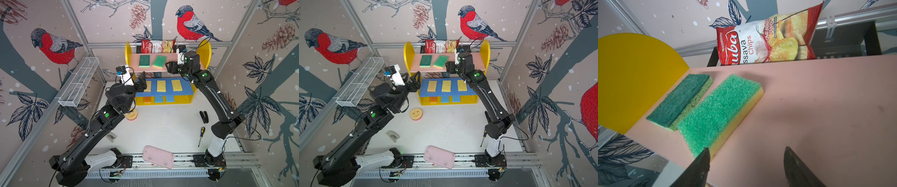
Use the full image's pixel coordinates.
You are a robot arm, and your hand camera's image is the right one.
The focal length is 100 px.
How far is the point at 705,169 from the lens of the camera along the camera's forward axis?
0.084m

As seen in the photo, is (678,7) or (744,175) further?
(678,7)

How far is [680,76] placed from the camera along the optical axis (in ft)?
0.982

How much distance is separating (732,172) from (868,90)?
0.178 meters

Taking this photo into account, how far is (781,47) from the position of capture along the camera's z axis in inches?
9.34

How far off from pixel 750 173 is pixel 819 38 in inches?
11.60

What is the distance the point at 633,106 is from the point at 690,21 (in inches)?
13.53

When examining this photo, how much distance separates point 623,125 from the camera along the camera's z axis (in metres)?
0.204

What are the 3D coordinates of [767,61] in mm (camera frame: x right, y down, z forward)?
(50, -70, 259)

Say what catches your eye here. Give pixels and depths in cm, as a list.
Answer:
- lighter green sponge [717, 110]: 14.8 cm

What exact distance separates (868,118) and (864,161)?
4.2 centimetres

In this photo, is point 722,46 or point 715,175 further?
point 722,46

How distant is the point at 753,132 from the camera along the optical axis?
0.430ft

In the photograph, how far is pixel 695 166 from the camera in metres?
0.070

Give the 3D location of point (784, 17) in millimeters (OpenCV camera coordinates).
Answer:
(77, -145, 217)

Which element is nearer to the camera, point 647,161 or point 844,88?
point 844,88

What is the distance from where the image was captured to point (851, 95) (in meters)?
0.126

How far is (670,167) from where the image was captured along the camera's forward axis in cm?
57.9
